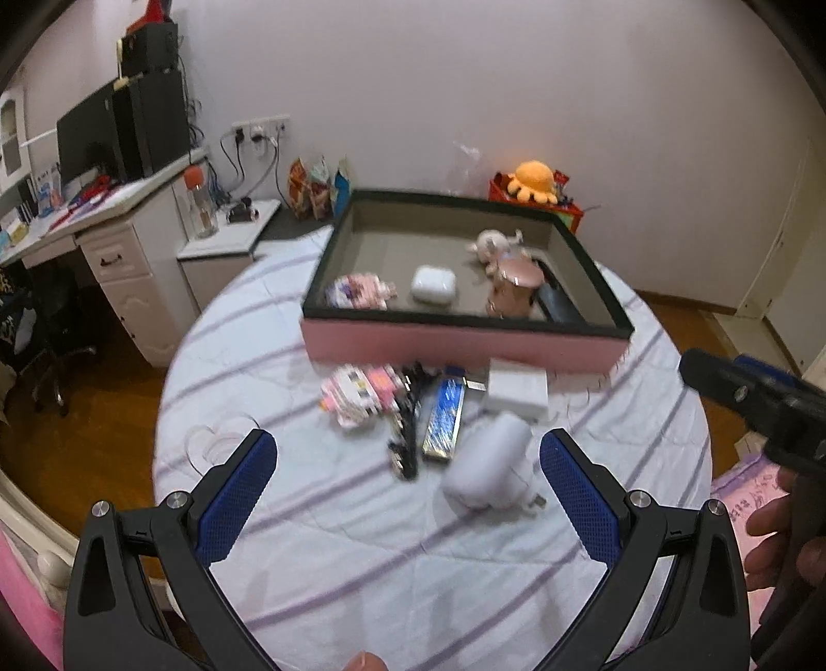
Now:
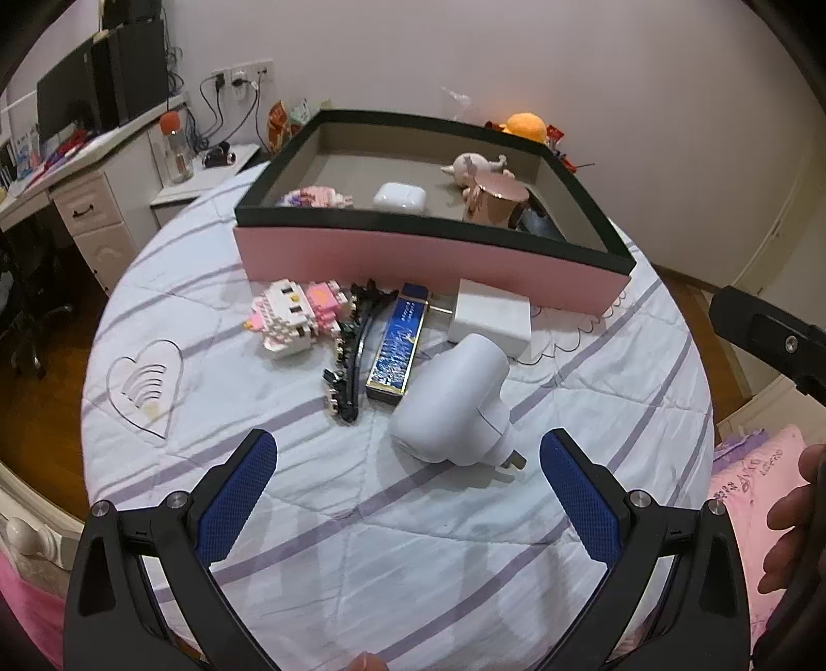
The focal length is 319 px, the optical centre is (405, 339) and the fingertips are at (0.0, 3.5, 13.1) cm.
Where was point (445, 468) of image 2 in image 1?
[485, 511]
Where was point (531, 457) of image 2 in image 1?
[550, 498]
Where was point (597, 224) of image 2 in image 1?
[601, 291]
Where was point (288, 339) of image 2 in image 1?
[359, 419]
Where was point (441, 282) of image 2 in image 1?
[475, 361]
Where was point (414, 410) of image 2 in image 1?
[460, 467]
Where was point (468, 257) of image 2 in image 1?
[496, 340]
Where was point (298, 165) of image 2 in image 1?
[340, 250]
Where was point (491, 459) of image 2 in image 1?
[520, 501]
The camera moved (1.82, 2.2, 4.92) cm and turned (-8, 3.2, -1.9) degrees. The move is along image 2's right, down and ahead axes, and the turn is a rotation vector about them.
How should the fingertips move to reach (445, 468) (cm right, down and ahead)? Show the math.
Same point in image 1: (485, 511)
Lens distortion: too large to triangulate
Estimated depth ~ 15.0 cm
Right of the camera ~ 2.0 cm
Down from the camera ~ 6.5 cm
From the fingertips = (right, down, depth) - fingertips = (2.0, 6.5, 15.0) - (0.0, 3.5, 13.1) = (2.0, 3.0, 1.9) cm
Between the fingers? no
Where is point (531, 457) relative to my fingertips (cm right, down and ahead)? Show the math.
Same point in image 1: (550, 498)
Lens distortion: too large to triangulate
Estimated depth ~ 15.7 cm
Right of the camera ~ 7.0 cm
Down from the camera ~ 6.5 cm
From the fingertips = (right, down, depth) - fingertips = (7.0, 6.5, 15.7) - (0.0, 3.5, 13.1) = (7.0, 3.0, 2.6) cm
Between the fingers? no
